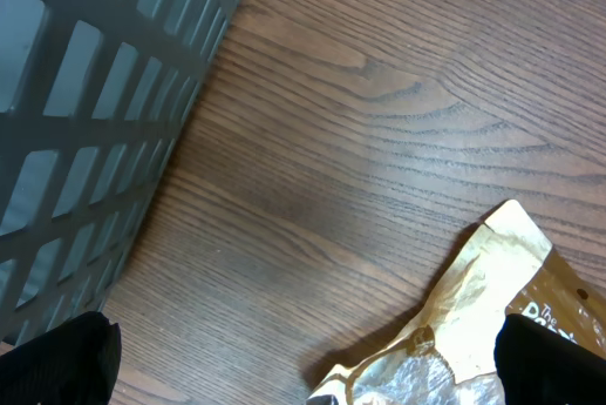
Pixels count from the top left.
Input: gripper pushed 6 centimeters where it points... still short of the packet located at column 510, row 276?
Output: yep
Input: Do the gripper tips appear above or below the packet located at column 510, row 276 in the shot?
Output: below
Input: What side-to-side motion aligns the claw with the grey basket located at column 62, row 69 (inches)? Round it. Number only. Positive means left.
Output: +2
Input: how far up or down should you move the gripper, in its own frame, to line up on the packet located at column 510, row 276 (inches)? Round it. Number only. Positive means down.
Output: +3
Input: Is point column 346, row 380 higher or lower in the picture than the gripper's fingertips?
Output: lower
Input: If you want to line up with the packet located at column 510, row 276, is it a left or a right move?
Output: right
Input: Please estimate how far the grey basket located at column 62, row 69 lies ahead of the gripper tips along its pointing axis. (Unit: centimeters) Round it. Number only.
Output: 3
